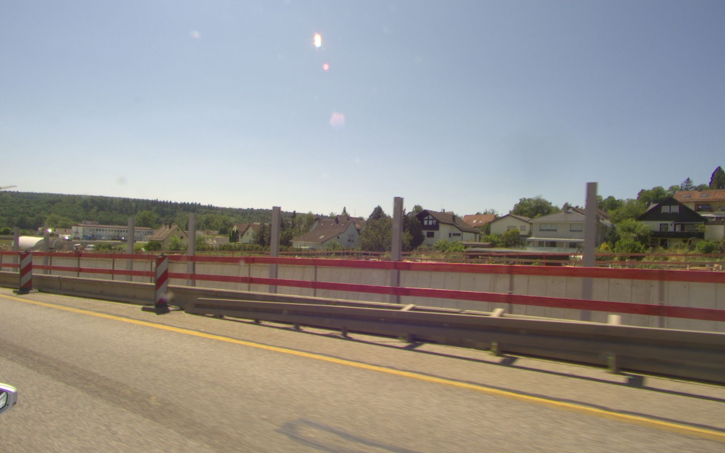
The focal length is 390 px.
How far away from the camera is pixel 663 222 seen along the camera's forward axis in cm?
6604

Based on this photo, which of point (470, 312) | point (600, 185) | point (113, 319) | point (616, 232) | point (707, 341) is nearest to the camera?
point (113, 319)

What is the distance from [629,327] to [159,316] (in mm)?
28399

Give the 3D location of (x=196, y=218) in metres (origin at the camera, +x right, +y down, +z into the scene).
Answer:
(-7.26, -0.34, 17.05)

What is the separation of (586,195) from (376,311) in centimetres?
2835

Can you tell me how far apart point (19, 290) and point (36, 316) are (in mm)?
5340

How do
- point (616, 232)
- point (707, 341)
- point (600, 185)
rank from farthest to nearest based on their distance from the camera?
point (616, 232), point (707, 341), point (600, 185)

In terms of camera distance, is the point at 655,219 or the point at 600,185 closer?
the point at 600,185

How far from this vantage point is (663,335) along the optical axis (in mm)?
24484

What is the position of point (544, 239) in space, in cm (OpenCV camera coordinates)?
(3113, 213, 6671)

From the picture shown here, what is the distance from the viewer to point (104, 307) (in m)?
8.82

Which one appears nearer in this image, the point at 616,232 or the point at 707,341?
the point at 707,341

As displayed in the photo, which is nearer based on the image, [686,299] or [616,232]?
[686,299]

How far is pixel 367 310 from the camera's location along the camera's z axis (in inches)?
1434

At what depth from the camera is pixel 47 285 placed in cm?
1170

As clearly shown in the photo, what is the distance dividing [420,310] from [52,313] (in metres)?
28.5

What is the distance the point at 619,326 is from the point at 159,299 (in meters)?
28.1

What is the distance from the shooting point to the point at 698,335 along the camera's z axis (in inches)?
931

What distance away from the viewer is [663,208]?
217 ft

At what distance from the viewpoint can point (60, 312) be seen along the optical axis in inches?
321

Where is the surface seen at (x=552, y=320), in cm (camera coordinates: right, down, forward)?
(1373, 651, 2798)

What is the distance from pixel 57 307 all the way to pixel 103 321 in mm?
2693

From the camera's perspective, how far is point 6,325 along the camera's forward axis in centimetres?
688
